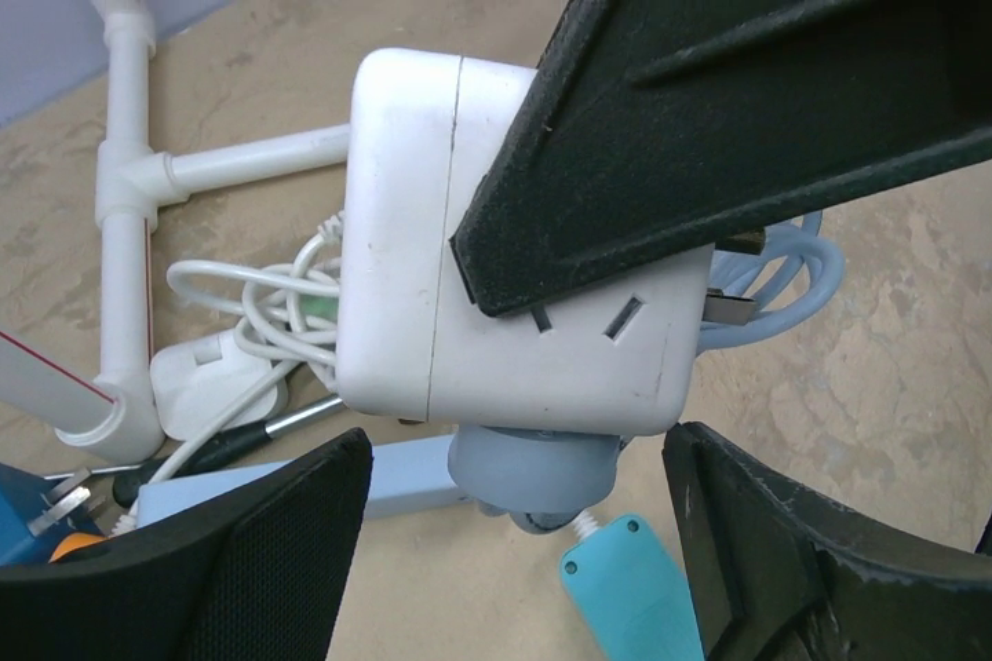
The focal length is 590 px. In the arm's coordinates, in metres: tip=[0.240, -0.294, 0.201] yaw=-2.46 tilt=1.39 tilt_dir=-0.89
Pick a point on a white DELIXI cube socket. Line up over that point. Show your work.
White DELIXI cube socket: at (577, 365)
Spot straight below the gripper: (528, 432)
Gap right in the image ≈ 0.011 m
Gap up in the image ≈ -0.014 m, ignoring height (the point only appears above the landing spot because of the viewpoint)
Image right, in the arm's axes = (cos(yaw), sin(yaw)) = (cos(-2.46), sin(-2.46)) = (-0.777, -0.630)
Image up, in the arm's axes = (-sin(yaw), cos(yaw)) = (0.630, -0.777)
Move = gap right × image right + gap up × image up = 0.011 × (-0.777, -0.630) + (-0.014) × (0.630, -0.777) = (-0.017, 0.004) m
Goal = tip + move = (0.240, -0.294) + (-0.017, 0.004) = (0.223, -0.290) m
Distance to move = √((-0.017)² + 0.004²) = 0.017 m
Lined up before the move (within 0.02 m)? 0.017 < 0.02, so yes
